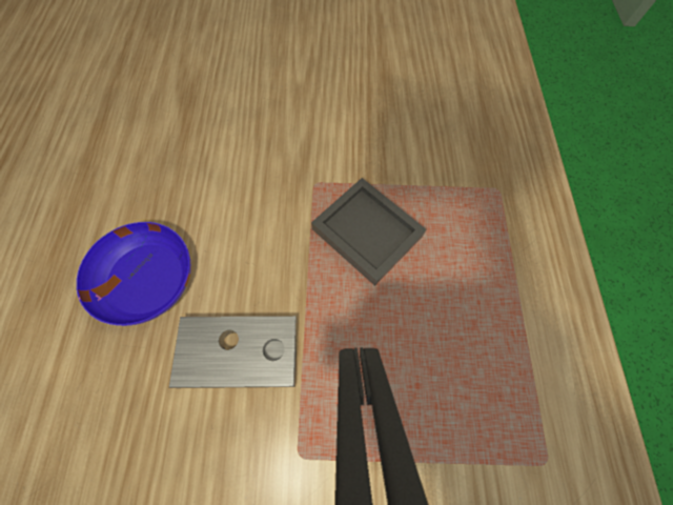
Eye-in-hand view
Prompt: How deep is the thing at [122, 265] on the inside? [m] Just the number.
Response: 0.02

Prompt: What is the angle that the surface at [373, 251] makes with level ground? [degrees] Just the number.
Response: 0

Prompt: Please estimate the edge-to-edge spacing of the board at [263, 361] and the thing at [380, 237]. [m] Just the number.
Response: 0.08

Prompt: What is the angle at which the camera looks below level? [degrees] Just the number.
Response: 67

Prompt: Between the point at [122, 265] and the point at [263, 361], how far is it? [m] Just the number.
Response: 0.17

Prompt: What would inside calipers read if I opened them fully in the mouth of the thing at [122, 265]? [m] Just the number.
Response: 0.10

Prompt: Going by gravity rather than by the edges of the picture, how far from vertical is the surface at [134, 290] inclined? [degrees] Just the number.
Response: 90

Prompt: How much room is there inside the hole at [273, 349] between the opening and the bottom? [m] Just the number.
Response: 0.01

